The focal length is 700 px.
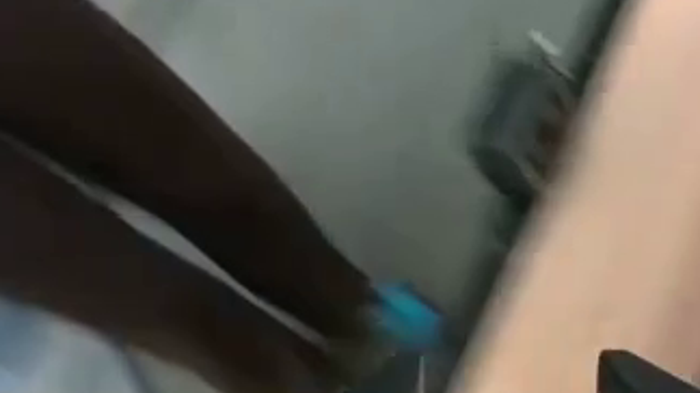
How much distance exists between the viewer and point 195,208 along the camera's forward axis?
94.3 centimetres

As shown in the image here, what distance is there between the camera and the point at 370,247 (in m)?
1.422

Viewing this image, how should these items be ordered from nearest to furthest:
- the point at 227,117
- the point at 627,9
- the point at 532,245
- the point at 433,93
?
1. the point at 532,245
2. the point at 627,9
3. the point at 433,93
4. the point at 227,117

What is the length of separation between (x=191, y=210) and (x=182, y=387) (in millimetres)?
608

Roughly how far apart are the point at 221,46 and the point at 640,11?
5.638ft

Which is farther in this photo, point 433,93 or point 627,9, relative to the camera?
point 433,93

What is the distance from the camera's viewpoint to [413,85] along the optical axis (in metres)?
1.566

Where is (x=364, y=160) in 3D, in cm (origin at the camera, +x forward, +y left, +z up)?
(153.6, -3.4, 7.5)

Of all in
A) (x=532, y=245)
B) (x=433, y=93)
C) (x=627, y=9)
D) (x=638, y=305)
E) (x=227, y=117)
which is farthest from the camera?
(x=227, y=117)

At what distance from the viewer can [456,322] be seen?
32.1 centimetres

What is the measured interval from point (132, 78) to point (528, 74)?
60.9 centimetres

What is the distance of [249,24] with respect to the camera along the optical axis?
1958mm

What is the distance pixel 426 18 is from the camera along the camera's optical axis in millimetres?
1644

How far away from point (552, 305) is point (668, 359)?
0.056 metres

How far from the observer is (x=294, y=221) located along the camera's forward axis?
106.6cm

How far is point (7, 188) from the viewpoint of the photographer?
743 millimetres

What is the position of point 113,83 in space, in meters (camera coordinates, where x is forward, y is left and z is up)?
(0.804, 0.245, 0.117)

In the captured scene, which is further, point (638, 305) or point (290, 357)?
point (290, 357)

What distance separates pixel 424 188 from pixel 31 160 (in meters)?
0.795

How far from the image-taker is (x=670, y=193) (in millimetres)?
300

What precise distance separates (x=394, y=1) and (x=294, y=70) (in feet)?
0.958

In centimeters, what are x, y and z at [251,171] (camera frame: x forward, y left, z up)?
(98.9, 12.8, 3.2)
